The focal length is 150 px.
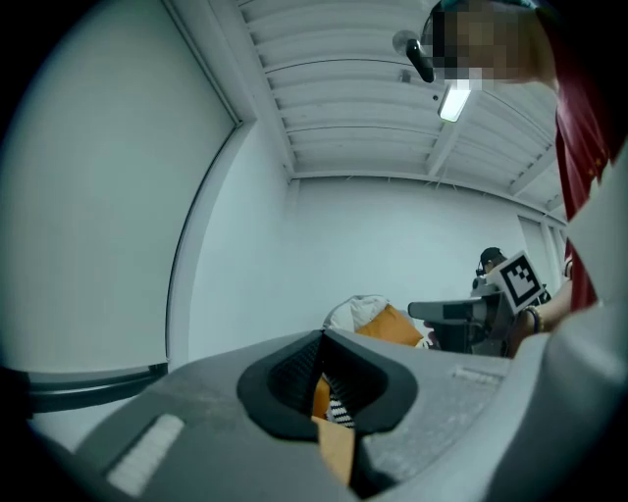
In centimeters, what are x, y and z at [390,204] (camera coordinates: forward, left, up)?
(170.3, -92.4, 62.3)

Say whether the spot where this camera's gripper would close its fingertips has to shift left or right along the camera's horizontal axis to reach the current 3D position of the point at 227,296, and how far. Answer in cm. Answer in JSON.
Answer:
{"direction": "left", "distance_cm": 60.0}

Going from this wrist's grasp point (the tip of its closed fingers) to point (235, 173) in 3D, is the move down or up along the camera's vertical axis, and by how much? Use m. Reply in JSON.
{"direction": "up", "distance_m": 0.627}

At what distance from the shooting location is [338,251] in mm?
1625

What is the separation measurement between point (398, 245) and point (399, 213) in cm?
43.2

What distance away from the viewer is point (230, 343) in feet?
2.81

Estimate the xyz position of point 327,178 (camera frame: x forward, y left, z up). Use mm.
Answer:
(1919, -148, 1040)

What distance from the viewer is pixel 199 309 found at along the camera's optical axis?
0.65m

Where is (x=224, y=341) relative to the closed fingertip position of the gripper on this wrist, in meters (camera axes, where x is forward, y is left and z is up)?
(0.691, 0.618, -0.530)

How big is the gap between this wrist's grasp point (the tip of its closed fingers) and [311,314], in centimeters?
148.0

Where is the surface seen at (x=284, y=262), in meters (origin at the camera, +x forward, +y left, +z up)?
(1.663, 0.371, -0.098)

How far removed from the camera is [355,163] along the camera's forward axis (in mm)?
1721

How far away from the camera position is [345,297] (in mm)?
1479

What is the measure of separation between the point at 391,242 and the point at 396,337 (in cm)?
102.6

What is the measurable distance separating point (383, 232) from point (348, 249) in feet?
1.50

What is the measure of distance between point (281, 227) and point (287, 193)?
1.695 feet

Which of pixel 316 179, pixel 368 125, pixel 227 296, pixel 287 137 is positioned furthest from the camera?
pixel 316 179

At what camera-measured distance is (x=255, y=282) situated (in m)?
1.23

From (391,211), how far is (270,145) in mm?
1577

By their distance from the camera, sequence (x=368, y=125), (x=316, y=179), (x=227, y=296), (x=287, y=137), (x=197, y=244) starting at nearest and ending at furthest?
(x=197, y=244) → (x=227, y=296) → (x=368, y=125) → (x=287, y=137) → (x=316, y=179)

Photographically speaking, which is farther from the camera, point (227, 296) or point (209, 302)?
point (227, 296)

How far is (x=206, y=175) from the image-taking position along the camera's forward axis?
2.751 feet

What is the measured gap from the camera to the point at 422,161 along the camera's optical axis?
1517 mm

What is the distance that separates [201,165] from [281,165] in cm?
103.6

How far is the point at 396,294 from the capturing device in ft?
4.67

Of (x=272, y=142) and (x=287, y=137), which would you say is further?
(x=287, y=137)

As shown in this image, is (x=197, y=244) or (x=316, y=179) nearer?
(x=197, y=244)
